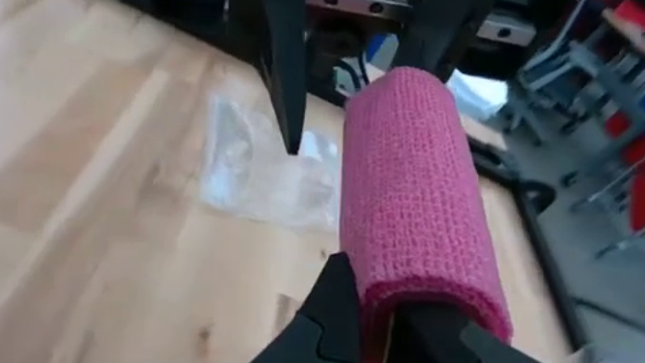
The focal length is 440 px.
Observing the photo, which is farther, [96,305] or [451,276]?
[96,305]

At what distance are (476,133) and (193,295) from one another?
1.929 feet

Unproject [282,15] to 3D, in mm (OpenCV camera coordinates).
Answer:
(-14, -58, 157)

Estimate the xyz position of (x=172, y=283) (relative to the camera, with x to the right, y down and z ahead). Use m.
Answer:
(-0.109, 0.075, 0.317)

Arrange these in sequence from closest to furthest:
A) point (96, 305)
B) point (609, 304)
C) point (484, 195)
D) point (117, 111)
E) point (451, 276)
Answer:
1. point (451, 276)
2. point (96, 305)
3. point (117, 111)
4. point (484, 195)
5. point (609, 304)

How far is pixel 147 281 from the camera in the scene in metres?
0.31

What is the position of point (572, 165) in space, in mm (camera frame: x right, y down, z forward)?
(1959, -121, 3394)

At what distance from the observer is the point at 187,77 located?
496 millimetres

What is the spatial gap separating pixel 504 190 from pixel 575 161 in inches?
129.13

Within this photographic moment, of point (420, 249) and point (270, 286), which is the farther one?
point (270, 286)

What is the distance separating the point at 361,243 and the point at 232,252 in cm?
27.7

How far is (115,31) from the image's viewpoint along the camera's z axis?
49.1cm

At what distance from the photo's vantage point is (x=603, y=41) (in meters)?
3.44

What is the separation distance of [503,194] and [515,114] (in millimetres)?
2974

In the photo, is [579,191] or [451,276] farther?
[579,191]

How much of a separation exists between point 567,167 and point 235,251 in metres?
3.54

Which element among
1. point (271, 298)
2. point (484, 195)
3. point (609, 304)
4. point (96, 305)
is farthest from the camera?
point (609, 304)

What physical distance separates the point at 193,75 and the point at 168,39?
6.3 centimetres

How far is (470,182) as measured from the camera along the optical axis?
0.368 feet

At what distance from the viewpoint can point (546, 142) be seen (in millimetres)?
3477

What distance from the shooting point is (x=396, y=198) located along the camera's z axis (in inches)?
4.08

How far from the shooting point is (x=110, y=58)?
0.46 meters

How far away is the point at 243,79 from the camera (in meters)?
0.55
